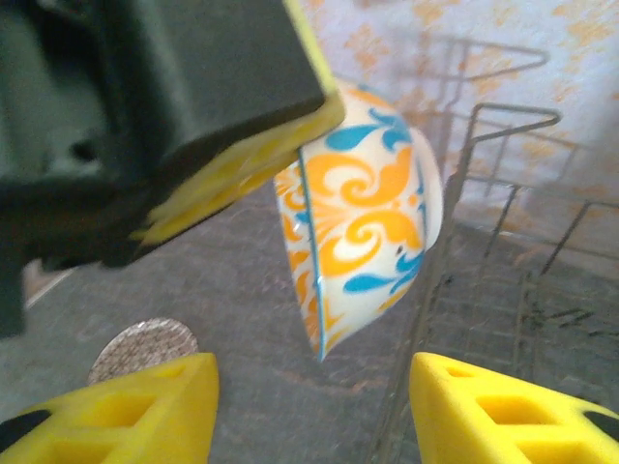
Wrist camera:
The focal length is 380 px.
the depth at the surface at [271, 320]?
0.477 m

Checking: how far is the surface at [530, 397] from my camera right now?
0.069 m

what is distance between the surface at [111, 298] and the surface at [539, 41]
0.589 m

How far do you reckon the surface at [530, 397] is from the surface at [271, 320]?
0.427 m

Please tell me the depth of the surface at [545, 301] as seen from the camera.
0.451 m

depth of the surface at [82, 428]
0.059 m

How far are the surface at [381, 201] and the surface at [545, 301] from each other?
0.429 m

